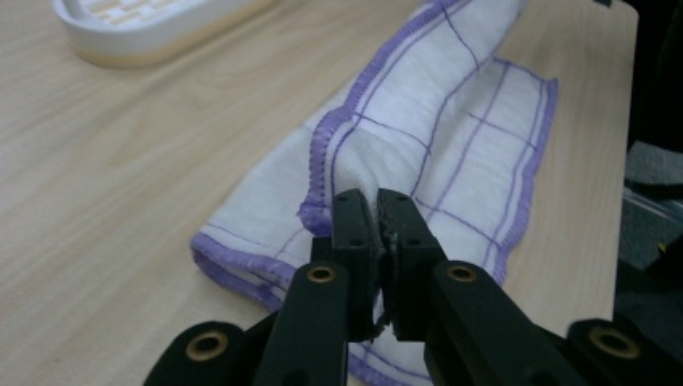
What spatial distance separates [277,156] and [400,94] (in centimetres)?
7.2

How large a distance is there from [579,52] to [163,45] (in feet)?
1.165

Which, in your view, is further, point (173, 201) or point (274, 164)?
point (274, 164)

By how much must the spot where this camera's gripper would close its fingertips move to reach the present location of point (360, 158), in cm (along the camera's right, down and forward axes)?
(-0.3, -1.9, 0.4)

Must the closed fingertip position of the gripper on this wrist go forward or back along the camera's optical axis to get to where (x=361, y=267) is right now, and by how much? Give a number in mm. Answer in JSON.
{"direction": "back", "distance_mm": 36}

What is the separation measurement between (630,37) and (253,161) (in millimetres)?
417

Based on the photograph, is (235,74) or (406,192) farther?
(235,74)

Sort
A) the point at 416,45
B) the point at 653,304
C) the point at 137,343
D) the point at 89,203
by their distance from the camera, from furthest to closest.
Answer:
the point at 653,304 > the point at 416,45 > the point at 89,203 > the point at 137,343

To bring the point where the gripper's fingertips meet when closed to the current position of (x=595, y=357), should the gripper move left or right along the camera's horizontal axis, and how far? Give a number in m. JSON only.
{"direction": "right", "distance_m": 0.029}

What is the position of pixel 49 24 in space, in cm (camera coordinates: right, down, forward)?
(-19.2, -11.1, 22.8)

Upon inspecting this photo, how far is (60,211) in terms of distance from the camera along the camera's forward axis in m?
0.153

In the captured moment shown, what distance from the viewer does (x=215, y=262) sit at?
144 millimetres

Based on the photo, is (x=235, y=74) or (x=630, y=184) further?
(x=630, y=184)

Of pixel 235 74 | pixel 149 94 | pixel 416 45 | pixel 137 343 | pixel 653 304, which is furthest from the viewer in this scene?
pixel 653 304

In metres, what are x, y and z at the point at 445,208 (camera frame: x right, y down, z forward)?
(0.055, 0.008, 0.186)

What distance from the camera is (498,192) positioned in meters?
0.198

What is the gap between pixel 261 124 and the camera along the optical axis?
205mm

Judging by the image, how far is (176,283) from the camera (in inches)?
5.62

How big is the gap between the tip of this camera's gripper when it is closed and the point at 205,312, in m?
0.079

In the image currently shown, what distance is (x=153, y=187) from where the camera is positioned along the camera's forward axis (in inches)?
6.62

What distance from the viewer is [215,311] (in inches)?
5.47

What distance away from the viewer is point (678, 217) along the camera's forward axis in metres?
1.115

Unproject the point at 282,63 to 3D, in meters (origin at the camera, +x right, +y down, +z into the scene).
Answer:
(-0.041, -0.091, 0.243)

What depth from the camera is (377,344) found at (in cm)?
12.5

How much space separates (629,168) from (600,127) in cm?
126.8

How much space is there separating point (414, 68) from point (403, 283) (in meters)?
0.133

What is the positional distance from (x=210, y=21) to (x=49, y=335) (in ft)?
0.678
